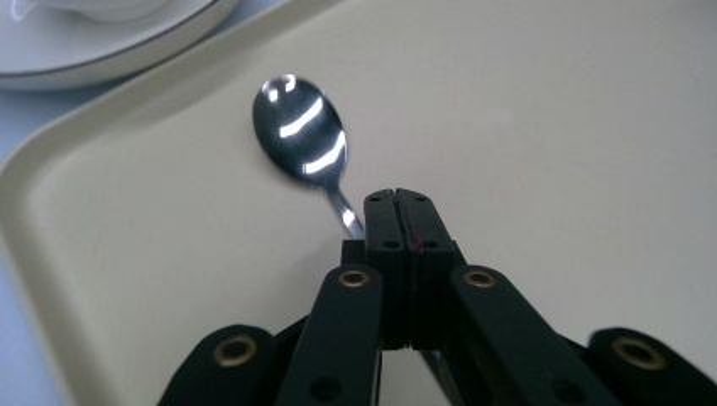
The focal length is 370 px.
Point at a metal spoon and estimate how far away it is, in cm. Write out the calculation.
Location: (296, 122)
Endpoints: (291, 175), (346, 138)
Apparent span = √((346 - 291)² + (175 - 138)²) = 66 px
Physical span ≈ 2.9 cm
Depth = focal length × physical span / apparent span = 370 × 2.9 / 66 = 16.3 cm
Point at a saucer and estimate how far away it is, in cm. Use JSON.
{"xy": [68, 51], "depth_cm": 19.2}
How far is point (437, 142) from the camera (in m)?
0.165
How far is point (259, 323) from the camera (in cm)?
13.0
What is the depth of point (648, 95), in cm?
17.6
